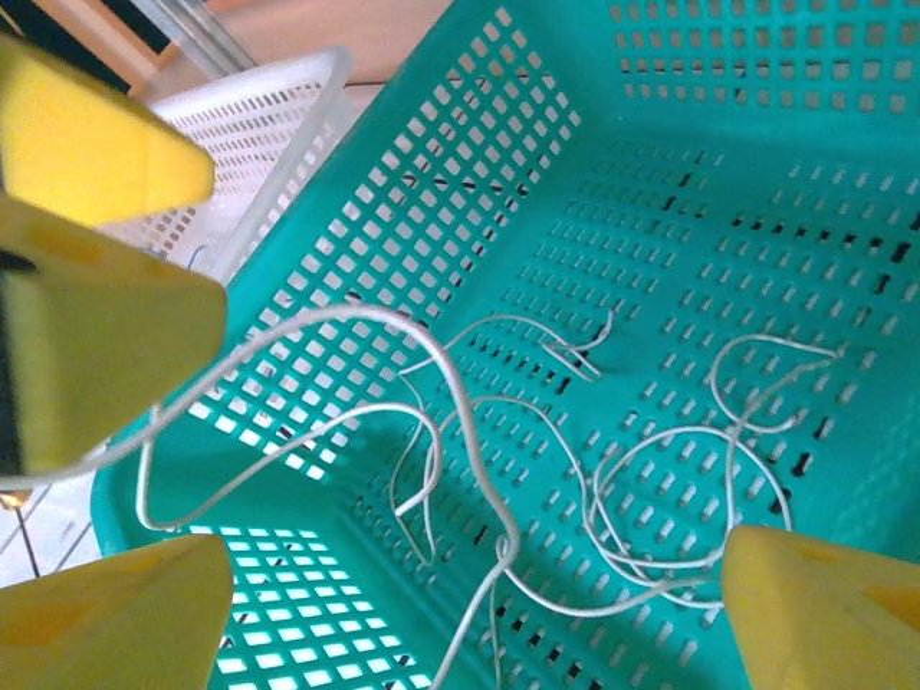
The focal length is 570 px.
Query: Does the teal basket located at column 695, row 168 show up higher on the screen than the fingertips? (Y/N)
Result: Y.
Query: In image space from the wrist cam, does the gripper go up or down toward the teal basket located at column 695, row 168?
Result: Nudge it up.
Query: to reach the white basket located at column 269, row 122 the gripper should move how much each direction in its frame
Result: 14.7 centimetres left, 3.6 centimetres up and 38.9 centimetres forward.
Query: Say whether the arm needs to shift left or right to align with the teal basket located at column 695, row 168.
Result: Easy: right.
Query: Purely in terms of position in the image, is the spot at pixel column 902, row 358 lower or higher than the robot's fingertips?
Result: In the image, the spot at pixel column 902, row 358 appears higher than the robot's fingertips.
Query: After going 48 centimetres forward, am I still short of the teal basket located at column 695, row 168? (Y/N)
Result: N
